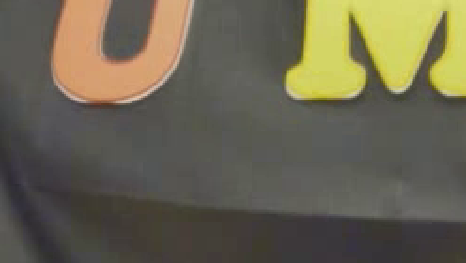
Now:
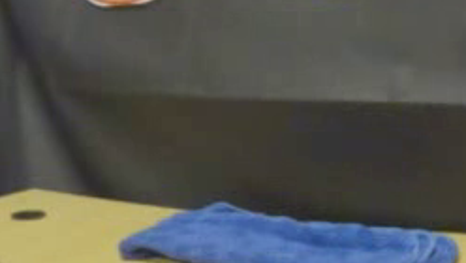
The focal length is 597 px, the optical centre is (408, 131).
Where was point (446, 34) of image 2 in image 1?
[441, 153]
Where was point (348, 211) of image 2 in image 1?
out of view
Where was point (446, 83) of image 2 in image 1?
[440, 197]
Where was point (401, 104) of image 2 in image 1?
[396, 216]
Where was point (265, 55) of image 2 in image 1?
[257, 163]
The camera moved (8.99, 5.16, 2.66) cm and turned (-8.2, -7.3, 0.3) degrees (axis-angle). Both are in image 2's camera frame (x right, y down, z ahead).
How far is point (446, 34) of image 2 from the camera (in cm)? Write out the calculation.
Same point in image 1: (441, 153)
Lens distortion: too large to triangulate
Depth by eye ≈ 70.3 cm
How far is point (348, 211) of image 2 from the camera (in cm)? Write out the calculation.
Same point in image 1: out of view, so can't triangulate
Depth by eye ≈ 76.8 cm
